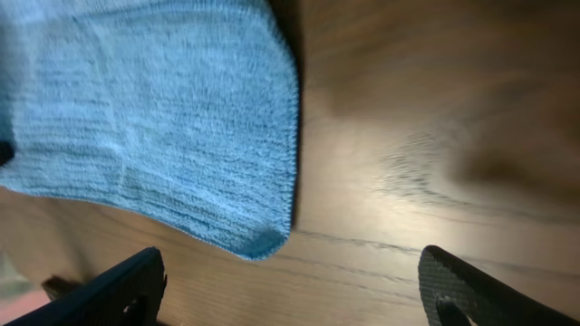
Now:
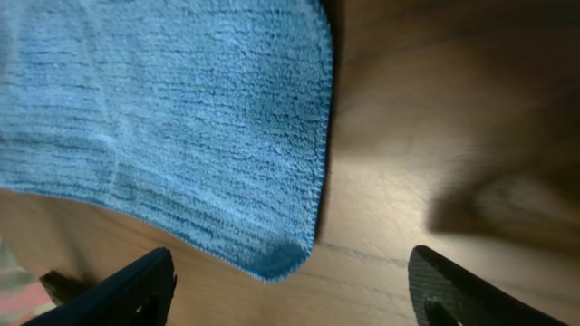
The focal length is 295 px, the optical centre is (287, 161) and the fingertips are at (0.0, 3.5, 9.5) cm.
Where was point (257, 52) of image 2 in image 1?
[242, 77]
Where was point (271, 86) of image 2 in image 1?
[253, 103]
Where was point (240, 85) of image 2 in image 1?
[229, 102]
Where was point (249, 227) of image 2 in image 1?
[239, 218]
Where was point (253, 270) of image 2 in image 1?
[242, 253]
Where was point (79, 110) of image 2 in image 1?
[90, 121]
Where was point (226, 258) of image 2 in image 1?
[220, 245]
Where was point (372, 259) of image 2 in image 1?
[337, 240]
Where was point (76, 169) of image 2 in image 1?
[87, 174]
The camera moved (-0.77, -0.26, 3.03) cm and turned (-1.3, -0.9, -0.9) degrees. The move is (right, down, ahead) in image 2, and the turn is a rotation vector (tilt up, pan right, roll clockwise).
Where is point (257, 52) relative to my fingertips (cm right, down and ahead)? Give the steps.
Same point in image 1: (242, 77)
Lens distortion: small
Corrected for the turn = (242, 77) rotated by (1.3, 0.9, 0.9) degrees = (248, 69)
Shift in y = 69 - 52 = 17 px
Pixels from centre = 69 - 161 = -92 px
Depth = (focal length * move down - pixels from centre * move ahead) / shift = (295 * (-0.26) - (-92) * 3.03) / 17 = (-76.7 - (-278.76)) / 17 = 202.06 / 17 = 11.9 cm
Right of the camera = (x - centre x) * depth / focal length = (257 - 287) * 11.9 / 295 = -1.2 cm
Down from the camera = (y - centre y) * depth / focal length = (52 - 161) * 11.9 / 295 = -4.4 cm
From the fingertips = (right, down, depth) - fingertips = (-1.2, -4.4, 11.9) - (0.0, 3.5, 9.5) = (-1.2, -7.9, 2.4) cm
Between the fingers? no
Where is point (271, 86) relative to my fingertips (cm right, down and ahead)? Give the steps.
Same point in image 1: (253, 103)
Lens distortion: small
Corrected for the turn = (253, 103) rotated by (1.3, 0.9, 0.9) degrees = (259, 96)
Shift in x = 259 - 271 = -12 px
Pixels from centre = 259 - 287 = -28 px
Depth = (focal length * move right - pixels from centre * move ahead) / shift = (295 * (-0.77) - (-28) * 3.03) / (-12) = (-227.15 - (-84.84)) / (-12) = -142.31 / (-12) = 11.9 cm
Right of the camera = (x - centre x) * depth / focal length = (271 - 287) * 11.9 / 295 = -0.6 cm
Down from the camera = (y - centre y) * depth / focal length = (86 - 161) * 11.9 / 295 = -3.0 cm
From the fingertips = (right, down, depth) - fingertips = (-0.6, -3.0, 11.9) - (0.0, 3.5, 9.5) = (-0.6, -6.5, 2.4) cm
Between the fingers? no
